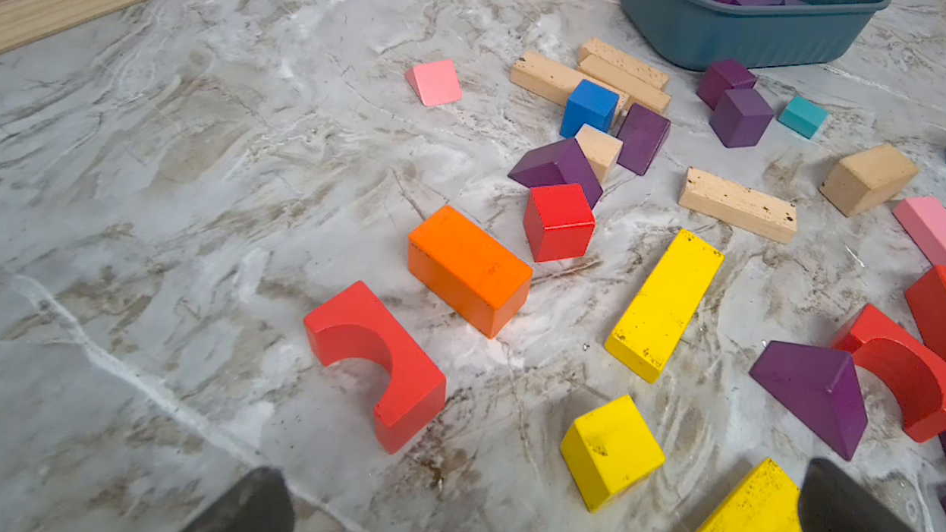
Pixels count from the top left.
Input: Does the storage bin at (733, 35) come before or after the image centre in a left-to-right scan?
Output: after
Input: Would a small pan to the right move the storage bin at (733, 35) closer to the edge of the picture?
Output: no
